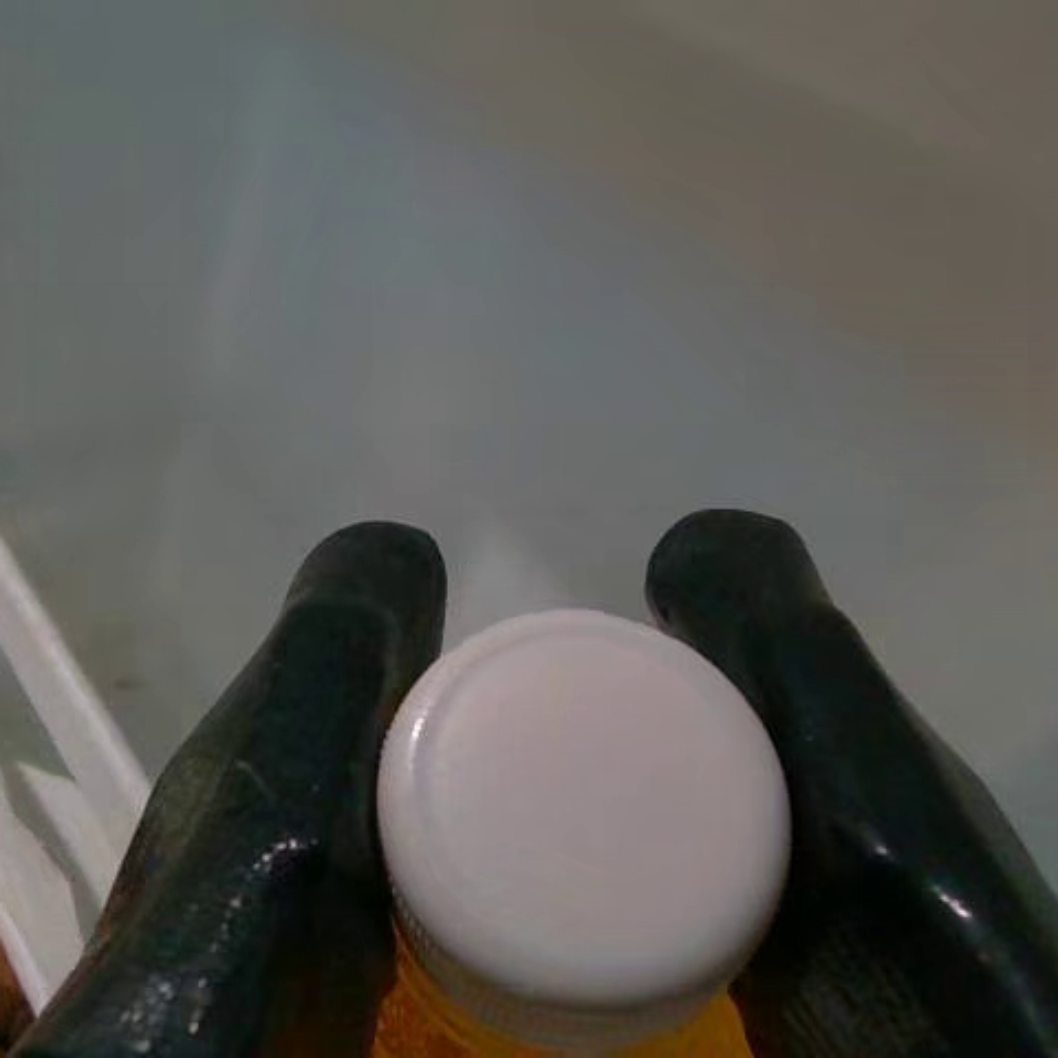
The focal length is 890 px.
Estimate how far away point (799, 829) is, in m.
0.06
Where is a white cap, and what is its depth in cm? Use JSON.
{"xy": [587, 825], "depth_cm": 6.0}
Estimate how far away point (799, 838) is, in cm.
6.1
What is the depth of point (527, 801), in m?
0.06
